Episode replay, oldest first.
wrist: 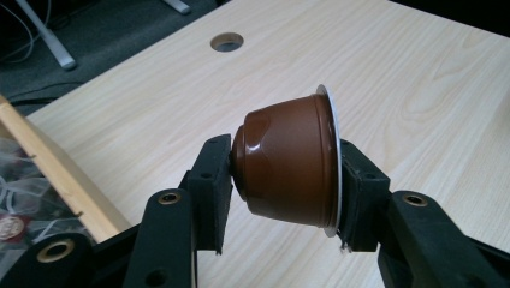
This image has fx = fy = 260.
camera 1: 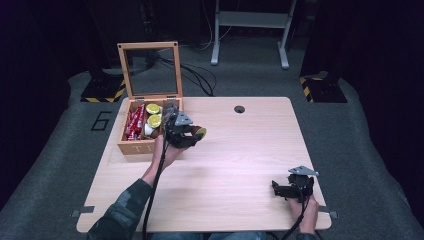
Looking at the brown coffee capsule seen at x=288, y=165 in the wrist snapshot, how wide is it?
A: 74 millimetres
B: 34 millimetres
B: 34 millimetres
